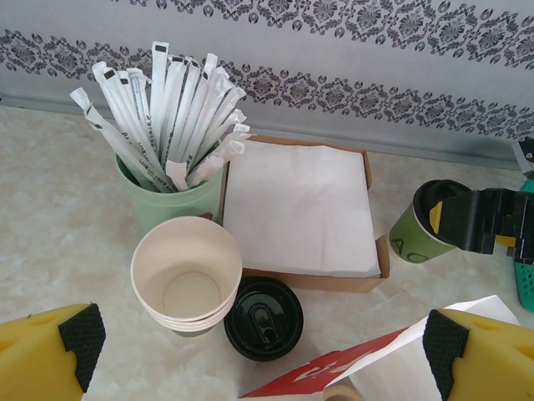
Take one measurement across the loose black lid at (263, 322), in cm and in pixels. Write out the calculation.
True size ≈ 9.0 cm
Opposite edges: (248, 357), (282, 283)
Size in pixels = √((282 - 248)² + (357 - 283)²) = 81 px
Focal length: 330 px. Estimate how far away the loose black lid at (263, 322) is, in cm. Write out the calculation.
Distance from the camera = focal length · true size / size in pixels = 330 · 9.0 / 81 = 36.7 cm
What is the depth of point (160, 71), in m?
0.313
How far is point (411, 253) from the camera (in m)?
0.430
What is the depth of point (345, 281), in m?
0.402
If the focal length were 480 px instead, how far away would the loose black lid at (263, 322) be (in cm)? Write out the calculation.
Distance from the camera = focal length · true size / size in pixels = 480 · 9.0 / 81 = 53.3 cm
